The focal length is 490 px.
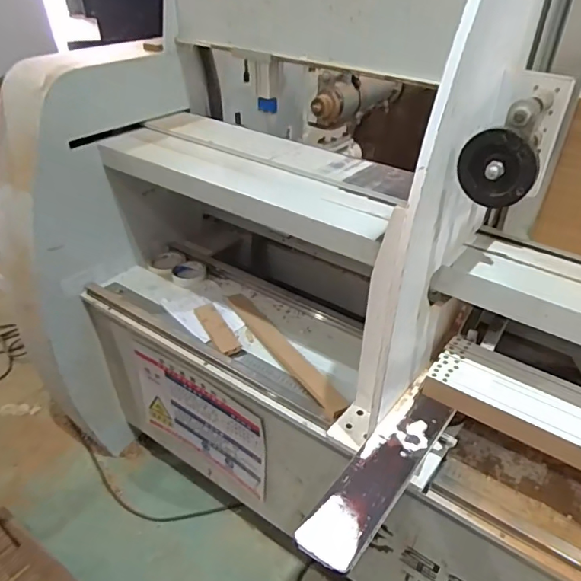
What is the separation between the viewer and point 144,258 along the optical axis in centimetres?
123.3

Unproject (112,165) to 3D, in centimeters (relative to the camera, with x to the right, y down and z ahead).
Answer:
(-36.2, -25.0, 105.0)

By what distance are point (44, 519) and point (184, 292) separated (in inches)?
27.22

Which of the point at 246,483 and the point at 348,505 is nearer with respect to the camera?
the point at 348,505

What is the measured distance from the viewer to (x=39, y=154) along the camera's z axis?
976 mm

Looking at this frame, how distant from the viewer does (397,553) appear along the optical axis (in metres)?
0.851

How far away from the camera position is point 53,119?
0.974 metres

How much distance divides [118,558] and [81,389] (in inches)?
16.90

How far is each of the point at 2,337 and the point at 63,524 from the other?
82.0 cm

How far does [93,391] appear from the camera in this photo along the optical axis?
1.265 metres

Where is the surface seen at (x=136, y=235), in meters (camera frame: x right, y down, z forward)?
(-0.365, -0.126, 1.206)

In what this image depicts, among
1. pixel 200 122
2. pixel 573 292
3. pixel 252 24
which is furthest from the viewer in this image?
pixel 200 122

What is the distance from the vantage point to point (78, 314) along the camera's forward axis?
3.828ft

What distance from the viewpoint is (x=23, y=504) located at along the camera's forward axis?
1.246 metres

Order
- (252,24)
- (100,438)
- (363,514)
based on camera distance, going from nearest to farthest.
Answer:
1. (363,514)
2. (252,24)
3. (100,438)

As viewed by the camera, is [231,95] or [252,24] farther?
[231,95]

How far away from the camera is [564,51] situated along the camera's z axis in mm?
592

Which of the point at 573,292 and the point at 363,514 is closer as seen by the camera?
the point at 363,514

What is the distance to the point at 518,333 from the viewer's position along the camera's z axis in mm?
901

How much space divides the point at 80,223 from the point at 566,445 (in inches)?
40.02

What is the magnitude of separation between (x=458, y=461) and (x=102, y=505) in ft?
3.190

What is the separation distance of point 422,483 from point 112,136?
2.990ft

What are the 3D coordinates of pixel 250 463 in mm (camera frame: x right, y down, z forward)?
(-86, 380, 1044)
